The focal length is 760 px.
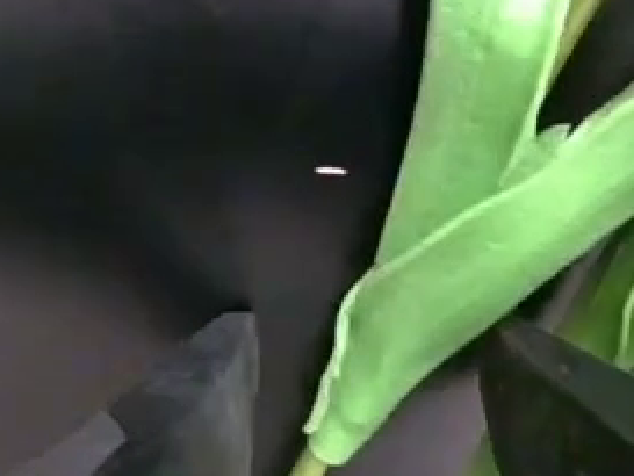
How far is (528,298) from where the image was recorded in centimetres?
10.9

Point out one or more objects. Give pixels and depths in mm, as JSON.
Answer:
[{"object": "red-headed artificial tulips", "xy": [600, 147], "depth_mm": 90}]

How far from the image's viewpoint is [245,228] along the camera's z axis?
9.4cm

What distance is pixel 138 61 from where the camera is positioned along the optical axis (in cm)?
8.2

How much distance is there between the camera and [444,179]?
9.2 centimetres

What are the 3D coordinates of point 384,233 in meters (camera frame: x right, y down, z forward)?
(0.009, -0.001, 0.097)

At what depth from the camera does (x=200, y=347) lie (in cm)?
8.9

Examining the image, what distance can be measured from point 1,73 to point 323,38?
35 mm

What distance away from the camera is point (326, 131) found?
9.1 cm

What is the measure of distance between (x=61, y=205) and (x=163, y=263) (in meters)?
0.01

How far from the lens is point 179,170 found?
89 mm

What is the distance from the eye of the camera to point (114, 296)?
0.10m

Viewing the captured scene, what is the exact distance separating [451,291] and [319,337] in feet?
0.07

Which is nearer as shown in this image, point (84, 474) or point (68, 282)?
point (84, 474)

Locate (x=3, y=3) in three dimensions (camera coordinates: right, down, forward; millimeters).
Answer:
(-32, -24, 76)

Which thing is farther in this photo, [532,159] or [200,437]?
[532,159]

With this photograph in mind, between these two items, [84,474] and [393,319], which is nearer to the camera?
[84,474]
